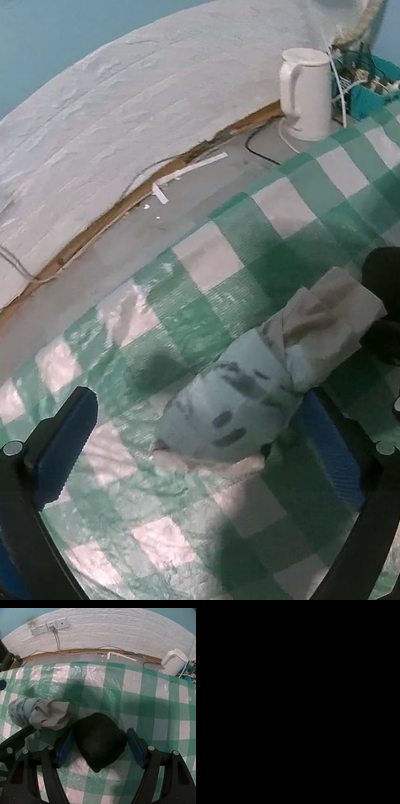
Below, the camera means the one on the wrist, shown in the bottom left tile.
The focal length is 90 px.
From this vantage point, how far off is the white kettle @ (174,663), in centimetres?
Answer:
About 40.2 cm.
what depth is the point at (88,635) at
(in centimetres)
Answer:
About 50.9 cm.
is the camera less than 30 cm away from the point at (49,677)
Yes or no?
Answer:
Yes.
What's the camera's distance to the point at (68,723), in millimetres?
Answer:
About 132 mm.
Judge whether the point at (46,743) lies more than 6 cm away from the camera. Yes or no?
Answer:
Yes.
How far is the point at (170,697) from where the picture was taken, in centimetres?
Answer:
About 12.8 cm.
